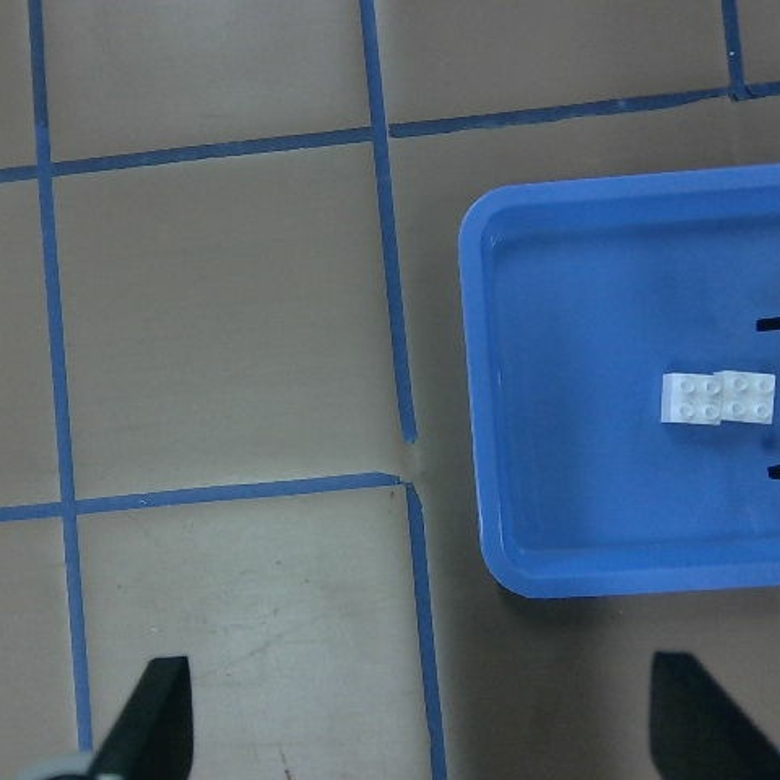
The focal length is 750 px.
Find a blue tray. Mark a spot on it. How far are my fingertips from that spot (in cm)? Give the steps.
Where the fingertips would meet: pixel (424, 662), depth ≈ 16.0 cm
Blue tray: pixel (606, 285), depth ≈ 51.2 cm
Ahead = object depth − fingertip depth = 51.2 − 16.0 = 35.2 cm
Right of the fingertips ≈ 15.0 cm
Down from the fingertips ≈ -12.9 cm
Total distance = √(ahead² + right² + down²) = √(35.2² + 15.0² + (-12.9)²) = 40.4 cm
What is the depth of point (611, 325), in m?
0.511
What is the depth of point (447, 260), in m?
0.519
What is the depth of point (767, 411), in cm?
48.2
